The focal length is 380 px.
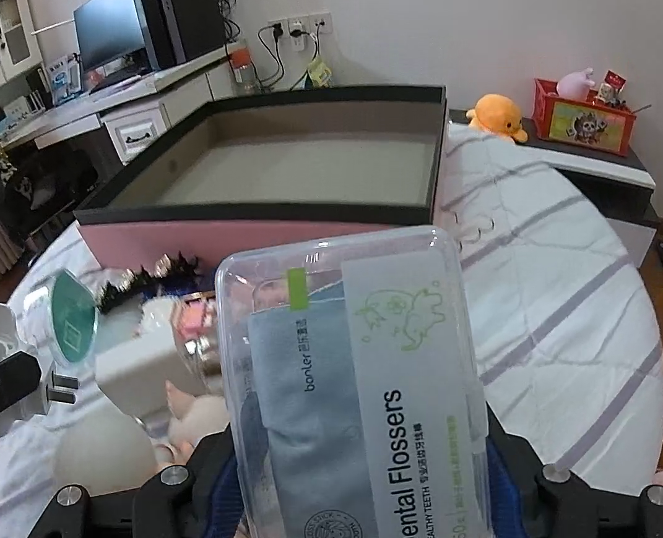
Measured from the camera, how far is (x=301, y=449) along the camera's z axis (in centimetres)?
7.7

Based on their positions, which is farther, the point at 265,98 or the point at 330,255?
the point at 265,98

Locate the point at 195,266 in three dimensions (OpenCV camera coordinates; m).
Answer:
(-0.091, -0.003, 0.245)

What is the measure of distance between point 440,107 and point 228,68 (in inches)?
47.26

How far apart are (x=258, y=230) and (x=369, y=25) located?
4.191ft

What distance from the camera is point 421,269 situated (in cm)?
8.2

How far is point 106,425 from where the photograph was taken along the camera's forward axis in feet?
0.39

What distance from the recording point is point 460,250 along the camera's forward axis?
9.40 inches

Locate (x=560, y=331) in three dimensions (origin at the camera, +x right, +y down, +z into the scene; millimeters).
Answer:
(124, 32, 179)

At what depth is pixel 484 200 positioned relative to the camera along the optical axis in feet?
0.91

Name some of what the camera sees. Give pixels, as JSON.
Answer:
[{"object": "clear dental flosser case", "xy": [362, 401]}]

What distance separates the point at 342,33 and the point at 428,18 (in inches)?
12.37

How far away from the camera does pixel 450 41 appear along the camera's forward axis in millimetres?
1107

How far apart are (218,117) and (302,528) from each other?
0.45 metres

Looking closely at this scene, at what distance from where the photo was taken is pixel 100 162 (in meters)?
2.01

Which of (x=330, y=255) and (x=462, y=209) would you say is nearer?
(x=330, y=255)

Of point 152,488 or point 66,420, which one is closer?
point 152,488

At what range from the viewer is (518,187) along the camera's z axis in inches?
11.19
